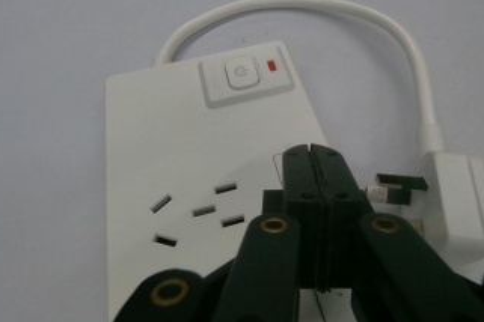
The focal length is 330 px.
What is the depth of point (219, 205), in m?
0.12
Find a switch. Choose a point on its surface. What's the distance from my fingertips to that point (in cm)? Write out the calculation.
Where the fingertips would meet: pixel (302, 176), depth ~ 11.4 cm
Switch: pixel (245, 74), depth ~ 14.3 cm
Forward = object depth - fingertip depth = 14.3 - 11.4 = 2.9 cm
Right of the fingertips ~ -2.3 cm
Down from the fingertips ~ -4.3 cm
Distance = sqrt(forward**2 + right**2 + down**2) = sqrt(2.9**2 + (-2.3)**2 + (-4.3)**2) = 5.7 cm
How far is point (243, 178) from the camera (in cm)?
12.1
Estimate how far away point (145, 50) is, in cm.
19.0
